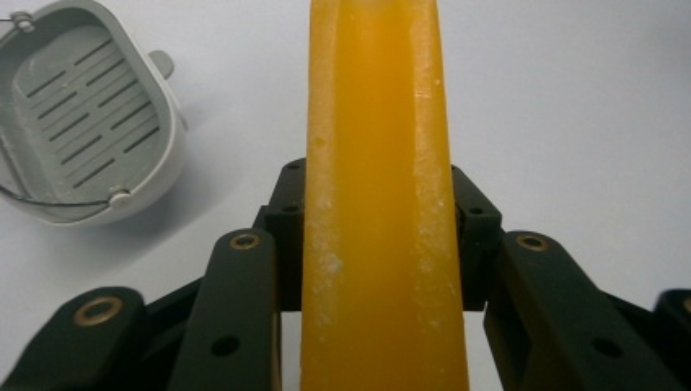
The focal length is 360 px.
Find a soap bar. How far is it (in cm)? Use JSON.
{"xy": [382, 310], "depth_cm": 6.9}
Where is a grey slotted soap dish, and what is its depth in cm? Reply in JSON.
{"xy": [92, 137], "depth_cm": 18.7}
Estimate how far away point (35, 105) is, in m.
0.194
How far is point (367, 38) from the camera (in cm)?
8.5
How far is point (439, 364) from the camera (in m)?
0.066
